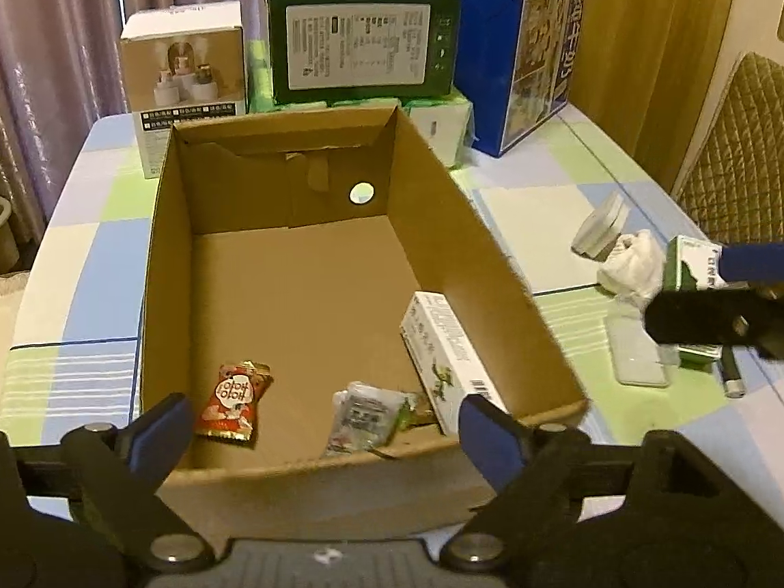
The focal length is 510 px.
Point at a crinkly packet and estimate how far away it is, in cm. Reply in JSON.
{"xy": [362, 418], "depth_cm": 33.5}
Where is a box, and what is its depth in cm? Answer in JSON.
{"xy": [485, 255], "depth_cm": 32.2}
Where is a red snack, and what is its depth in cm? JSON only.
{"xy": [235, 405], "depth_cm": 34.7}
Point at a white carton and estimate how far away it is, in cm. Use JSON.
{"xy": [444, 364], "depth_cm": 33.2}
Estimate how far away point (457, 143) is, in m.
0.58
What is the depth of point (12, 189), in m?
1.47
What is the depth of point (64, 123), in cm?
143.0
